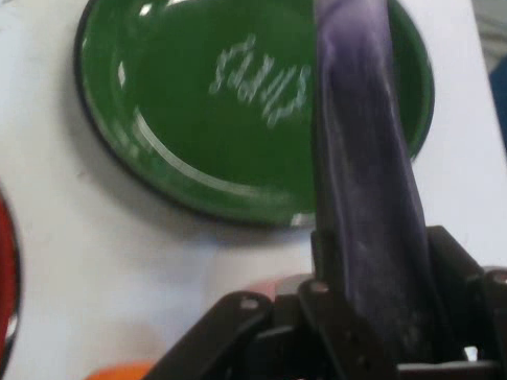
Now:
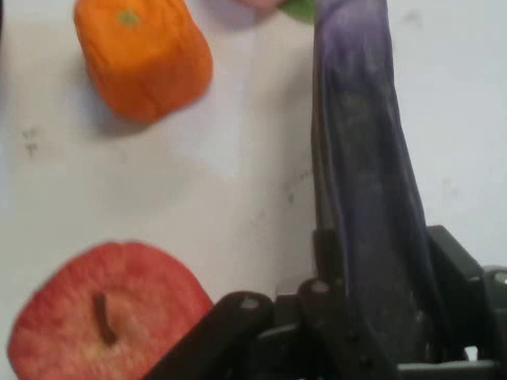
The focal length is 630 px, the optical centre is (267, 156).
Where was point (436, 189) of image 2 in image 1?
out of view
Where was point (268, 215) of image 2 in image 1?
out of view
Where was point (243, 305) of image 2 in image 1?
on the gripper
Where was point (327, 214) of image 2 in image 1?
moved
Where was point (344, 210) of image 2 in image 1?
moved
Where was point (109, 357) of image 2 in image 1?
out of view
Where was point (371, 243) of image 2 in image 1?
moved
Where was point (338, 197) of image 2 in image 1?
moved
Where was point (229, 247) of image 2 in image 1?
out of view
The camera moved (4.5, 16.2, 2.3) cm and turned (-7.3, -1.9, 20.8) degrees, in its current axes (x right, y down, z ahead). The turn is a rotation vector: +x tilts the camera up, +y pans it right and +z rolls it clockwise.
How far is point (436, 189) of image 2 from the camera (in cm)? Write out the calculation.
In image 1: out of view, so can't triangulate
Depth by eye ≈ 29.1 cm
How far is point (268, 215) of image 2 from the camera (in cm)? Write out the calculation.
In image 1: out of view, so can't triangulate
Depth by eye ≈ 28.5 cm
